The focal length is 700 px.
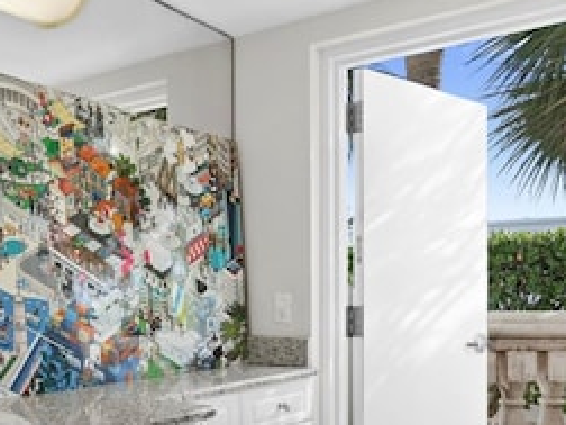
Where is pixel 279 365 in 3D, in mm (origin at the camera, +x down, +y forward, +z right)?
(588, 2637, -18)

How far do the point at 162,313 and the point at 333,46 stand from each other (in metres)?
1.20

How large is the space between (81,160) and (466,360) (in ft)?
6.02

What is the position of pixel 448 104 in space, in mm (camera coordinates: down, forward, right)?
(-438, 3136, 682)

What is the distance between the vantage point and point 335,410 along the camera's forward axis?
2.61m

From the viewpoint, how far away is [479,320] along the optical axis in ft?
10.2

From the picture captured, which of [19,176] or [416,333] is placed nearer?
[19,176]

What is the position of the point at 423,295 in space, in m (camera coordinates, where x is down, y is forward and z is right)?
(0.35, 2.93, 0.56)

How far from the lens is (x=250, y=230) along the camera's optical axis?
281 centimetres

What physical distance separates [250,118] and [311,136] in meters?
0.29

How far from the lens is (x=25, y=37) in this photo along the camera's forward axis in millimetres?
2068

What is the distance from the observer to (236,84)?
2921mm

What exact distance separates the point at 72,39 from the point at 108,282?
0.77m

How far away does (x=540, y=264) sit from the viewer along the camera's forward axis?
4.11 m

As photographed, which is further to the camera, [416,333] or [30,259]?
[416,333]

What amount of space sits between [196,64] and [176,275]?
826 mm

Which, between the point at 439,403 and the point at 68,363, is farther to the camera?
the point at 439,403

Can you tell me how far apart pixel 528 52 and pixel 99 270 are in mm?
2376

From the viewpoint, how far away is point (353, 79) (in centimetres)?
282

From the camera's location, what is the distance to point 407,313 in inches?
113

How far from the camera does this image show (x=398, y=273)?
285 centimetres
